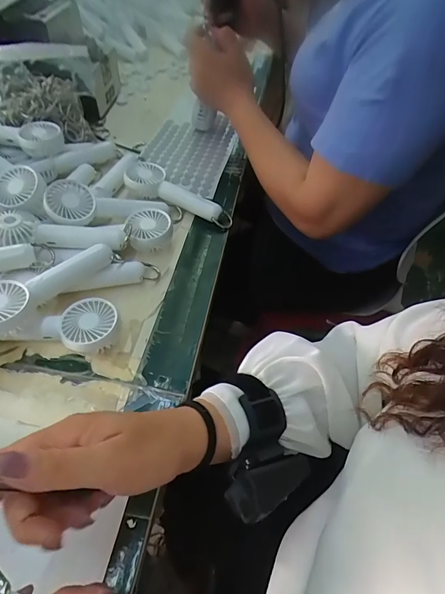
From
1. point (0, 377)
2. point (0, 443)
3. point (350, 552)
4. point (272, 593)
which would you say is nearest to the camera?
point (350, 552)

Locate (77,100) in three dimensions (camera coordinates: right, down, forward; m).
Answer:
(-0.219, -0.298, 0.565)

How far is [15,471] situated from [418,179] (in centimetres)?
48.9

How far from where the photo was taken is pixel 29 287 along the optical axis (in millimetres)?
356

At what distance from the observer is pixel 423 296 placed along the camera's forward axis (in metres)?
1.458

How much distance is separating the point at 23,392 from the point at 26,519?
0.160 meters

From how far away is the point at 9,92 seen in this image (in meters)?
0.554

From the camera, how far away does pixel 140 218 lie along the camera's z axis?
0.452 metres

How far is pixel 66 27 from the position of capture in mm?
608

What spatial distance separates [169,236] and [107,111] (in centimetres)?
35.4

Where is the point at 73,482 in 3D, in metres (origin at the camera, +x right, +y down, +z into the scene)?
(-0.079, 0.099, 0.199)

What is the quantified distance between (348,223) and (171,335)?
0.269 meters

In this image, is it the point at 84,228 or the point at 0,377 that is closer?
the point at 0,377

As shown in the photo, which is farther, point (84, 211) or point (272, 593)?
point (84, 211)

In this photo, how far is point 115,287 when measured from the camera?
1.368 feet

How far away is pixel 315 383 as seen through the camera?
305mm

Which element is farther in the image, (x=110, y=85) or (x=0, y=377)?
(x=110, y=85)

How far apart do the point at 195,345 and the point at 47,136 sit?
0.368m

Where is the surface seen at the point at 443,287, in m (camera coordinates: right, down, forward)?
(0.867, -0.036, 1.462)

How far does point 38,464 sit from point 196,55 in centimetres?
53.4

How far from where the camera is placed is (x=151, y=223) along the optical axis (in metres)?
0.449

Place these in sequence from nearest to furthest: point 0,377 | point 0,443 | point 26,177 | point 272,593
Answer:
point 272,593 < point 0,443 < point 0,377 < point 26,177

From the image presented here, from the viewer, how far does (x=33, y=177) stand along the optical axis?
0.426 meters
